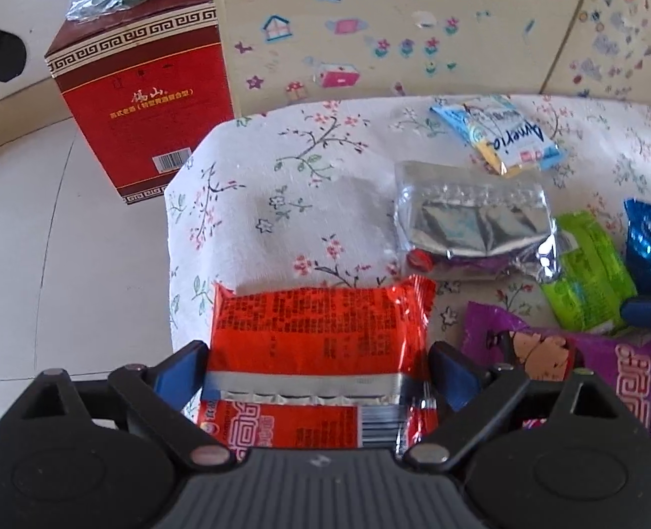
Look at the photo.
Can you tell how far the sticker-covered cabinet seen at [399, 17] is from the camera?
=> about 0.202 m
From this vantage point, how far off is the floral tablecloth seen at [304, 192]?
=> about 0.205 m
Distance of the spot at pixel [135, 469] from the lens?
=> about 0.052 m
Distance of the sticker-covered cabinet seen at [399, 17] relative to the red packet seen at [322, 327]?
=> about 0.204 m
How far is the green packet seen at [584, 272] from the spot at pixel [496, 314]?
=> about 0.064 m
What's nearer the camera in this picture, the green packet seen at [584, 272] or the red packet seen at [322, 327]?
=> the red packet
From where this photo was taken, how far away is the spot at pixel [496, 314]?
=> about 0.159 m
